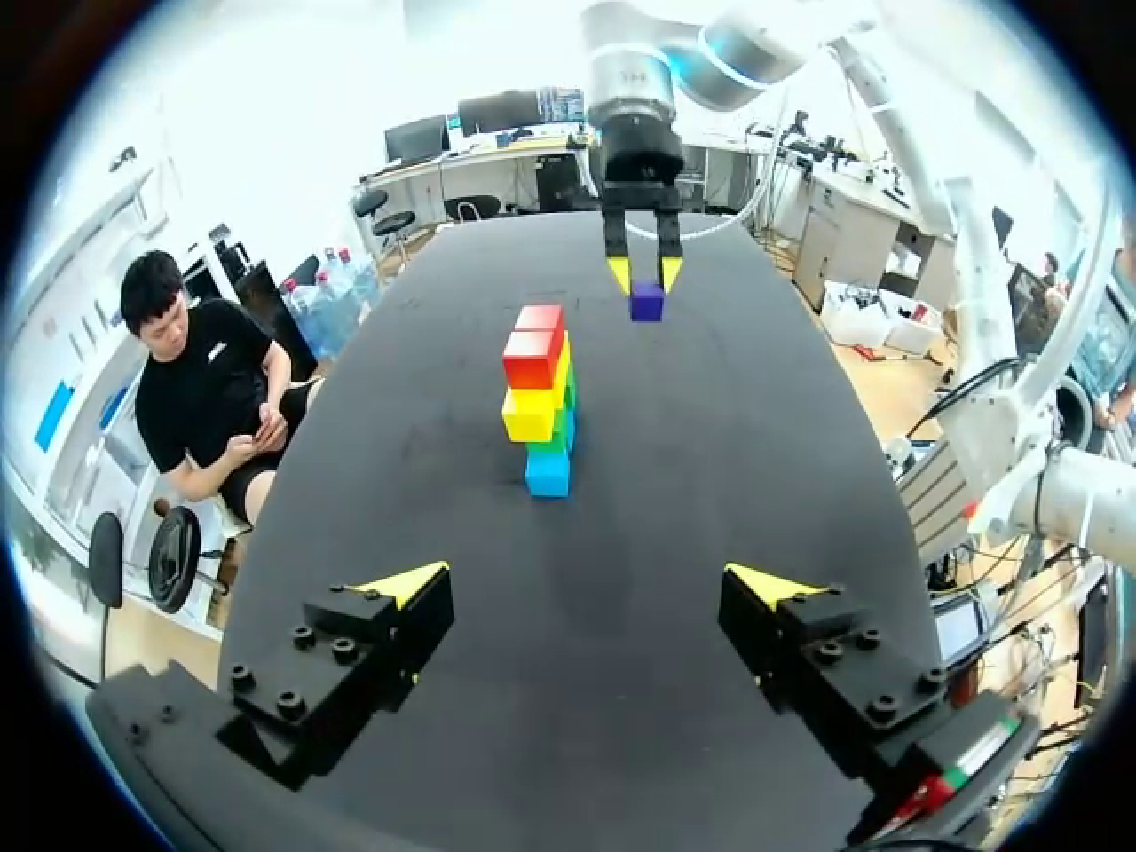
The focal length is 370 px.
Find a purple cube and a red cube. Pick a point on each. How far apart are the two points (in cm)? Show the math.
Purple cube: at (648, 293), depth ≈ 32.7 cm
Red cube: at (529, 355), depth ≈ 23.8 cm
Offset across the image ≈ 12.4 cm
Depth offset = 32.7 − 23.8 = 8.9 cm
Distance = √(offset across the image² + depth offset²) = √(12.4² + 8.9²) = 15.3 cm
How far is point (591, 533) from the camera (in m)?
0.283
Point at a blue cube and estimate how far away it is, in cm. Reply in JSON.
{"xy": [551, 469], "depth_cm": 28.5}
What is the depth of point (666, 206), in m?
0.306
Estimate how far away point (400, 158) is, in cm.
225.1
